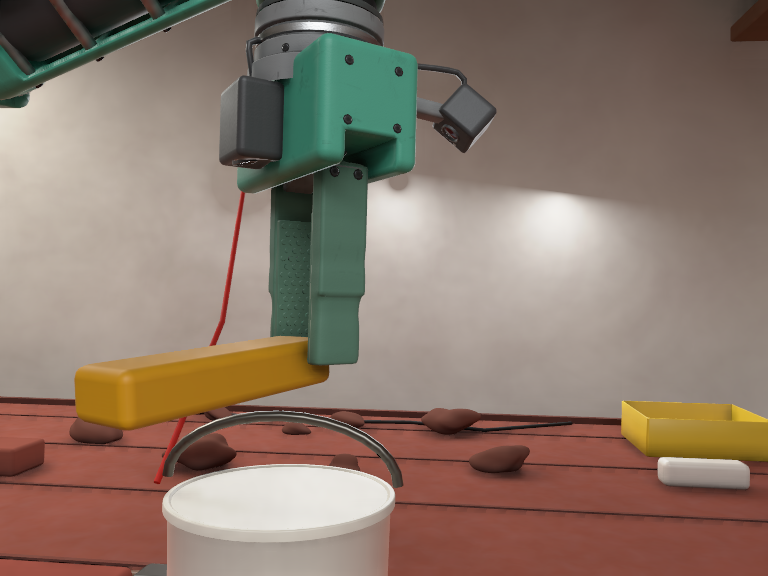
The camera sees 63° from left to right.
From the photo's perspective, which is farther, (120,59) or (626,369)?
(120,59)

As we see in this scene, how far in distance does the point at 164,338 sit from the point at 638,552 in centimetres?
176.9

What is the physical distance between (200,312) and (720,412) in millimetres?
1652

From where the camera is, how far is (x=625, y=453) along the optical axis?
146.9cm

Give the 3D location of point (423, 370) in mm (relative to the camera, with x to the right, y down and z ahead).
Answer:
(134, 281, 2126)

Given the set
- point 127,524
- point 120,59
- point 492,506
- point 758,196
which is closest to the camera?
point 127,524

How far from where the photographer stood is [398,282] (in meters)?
2.140

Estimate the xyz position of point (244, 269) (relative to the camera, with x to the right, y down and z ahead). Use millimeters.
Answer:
(-491, -65, 2198)

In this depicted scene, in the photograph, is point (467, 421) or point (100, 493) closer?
point (100, 493)

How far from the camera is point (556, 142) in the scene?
209.3 centimetres

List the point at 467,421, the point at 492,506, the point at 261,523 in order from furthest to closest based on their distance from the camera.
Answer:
the point at 467,421
the point at 492,506
the point at 261,523

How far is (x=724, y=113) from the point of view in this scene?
80.23 inches

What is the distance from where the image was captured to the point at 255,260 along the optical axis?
2195 mm

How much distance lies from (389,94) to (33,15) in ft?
0.788

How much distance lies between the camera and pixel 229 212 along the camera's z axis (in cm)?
220.8

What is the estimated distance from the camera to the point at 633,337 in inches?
80.94

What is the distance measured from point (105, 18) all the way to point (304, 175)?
0.179m

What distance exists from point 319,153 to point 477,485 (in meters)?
1.060

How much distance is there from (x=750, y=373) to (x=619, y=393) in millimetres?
415

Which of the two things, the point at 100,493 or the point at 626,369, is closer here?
the point at 100,493

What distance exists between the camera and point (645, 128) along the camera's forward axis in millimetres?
2063

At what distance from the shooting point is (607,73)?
6.821 ft

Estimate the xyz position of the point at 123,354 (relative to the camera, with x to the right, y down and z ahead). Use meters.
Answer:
(-0.934, 0.238, 2.240)
